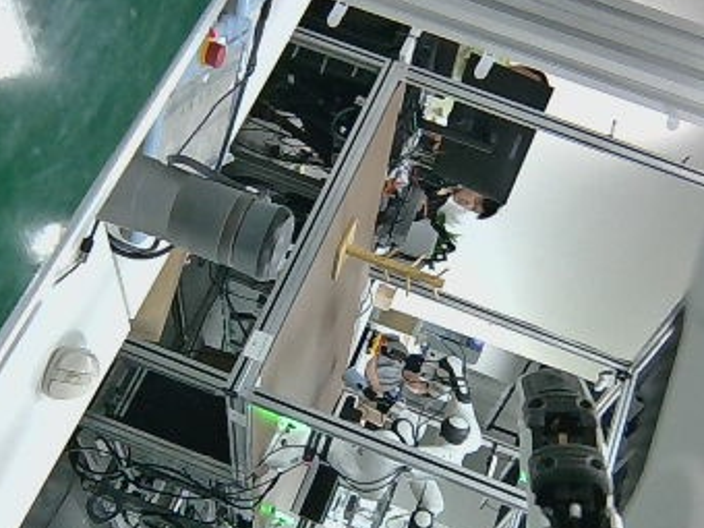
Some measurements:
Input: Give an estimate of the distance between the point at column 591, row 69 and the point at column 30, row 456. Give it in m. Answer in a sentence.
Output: The straight-line distance between the point at column 591, row 69 and the point at column 30, row 456 is 0.721 m.
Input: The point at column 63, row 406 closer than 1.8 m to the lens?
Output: yes
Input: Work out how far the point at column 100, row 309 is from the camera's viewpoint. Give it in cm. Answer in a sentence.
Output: In this image, the depth of the point at column 100, row 309 is roughly 107.5 cm.
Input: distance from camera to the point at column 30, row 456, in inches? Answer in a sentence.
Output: The point at column 30, row 456 is at a depth of 40.4 in.
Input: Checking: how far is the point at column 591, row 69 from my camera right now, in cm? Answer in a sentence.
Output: From where the picture was taken, the point at column 591, row 69 is about 62.9 cm away.
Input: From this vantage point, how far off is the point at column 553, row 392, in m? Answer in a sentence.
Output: In this image, the depth of the point at column 553, row 392 is roughly 0.227 m.
